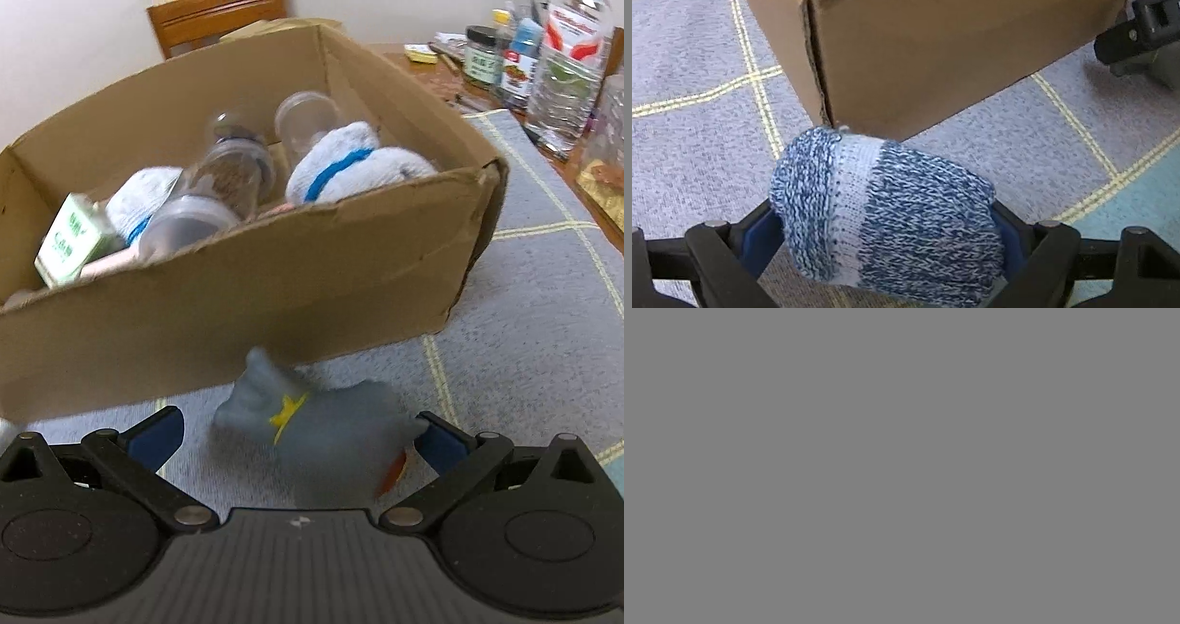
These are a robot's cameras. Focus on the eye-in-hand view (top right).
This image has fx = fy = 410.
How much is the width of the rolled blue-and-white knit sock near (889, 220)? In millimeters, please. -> 50 mm
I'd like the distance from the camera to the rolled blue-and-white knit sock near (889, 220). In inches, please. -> 4.7 in
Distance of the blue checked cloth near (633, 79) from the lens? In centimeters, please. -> 23.6 cm
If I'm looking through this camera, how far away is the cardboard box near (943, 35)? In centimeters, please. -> 15.2 cm
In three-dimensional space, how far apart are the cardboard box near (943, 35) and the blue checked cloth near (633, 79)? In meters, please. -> 0.209 m
